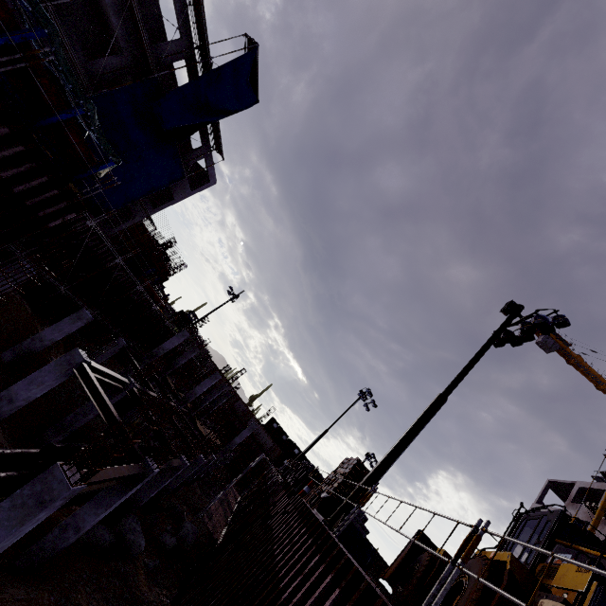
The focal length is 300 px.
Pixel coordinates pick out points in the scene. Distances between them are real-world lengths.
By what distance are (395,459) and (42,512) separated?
875cm

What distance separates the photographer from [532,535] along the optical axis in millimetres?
7016

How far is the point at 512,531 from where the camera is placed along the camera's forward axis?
789 centimetres

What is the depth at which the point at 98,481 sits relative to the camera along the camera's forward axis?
709cm

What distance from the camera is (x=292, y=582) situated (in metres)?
5.49

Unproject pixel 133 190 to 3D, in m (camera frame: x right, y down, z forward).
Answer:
(-13.30, -8.78, 23.72)

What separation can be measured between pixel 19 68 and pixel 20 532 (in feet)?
34.5

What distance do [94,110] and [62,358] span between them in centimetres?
865

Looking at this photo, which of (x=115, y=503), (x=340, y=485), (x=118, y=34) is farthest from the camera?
(x=118, y=34)

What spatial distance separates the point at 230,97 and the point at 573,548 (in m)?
28.9

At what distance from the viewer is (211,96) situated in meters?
22.0

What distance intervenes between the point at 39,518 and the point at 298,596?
16.5 feet

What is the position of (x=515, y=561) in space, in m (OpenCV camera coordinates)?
(3.69, 4.48, 5.26)

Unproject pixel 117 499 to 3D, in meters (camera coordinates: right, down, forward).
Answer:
(-5.97, 6.33, 9.77)

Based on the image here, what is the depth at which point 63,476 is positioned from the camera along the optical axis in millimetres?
5809

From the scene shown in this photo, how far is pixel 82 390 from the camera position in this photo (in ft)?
65.8

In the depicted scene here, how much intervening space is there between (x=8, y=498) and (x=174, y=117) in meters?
23.0

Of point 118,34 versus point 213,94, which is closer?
point 118,34

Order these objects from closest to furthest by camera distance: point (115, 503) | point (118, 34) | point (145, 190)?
point (115, 503), point (118, 34), point (145, 190)

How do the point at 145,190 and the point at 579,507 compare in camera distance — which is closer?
the point at 145,190

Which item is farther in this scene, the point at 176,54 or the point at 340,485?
the point at 176,54

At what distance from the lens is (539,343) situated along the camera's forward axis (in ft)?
168

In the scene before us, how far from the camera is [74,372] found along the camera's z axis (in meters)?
11.7
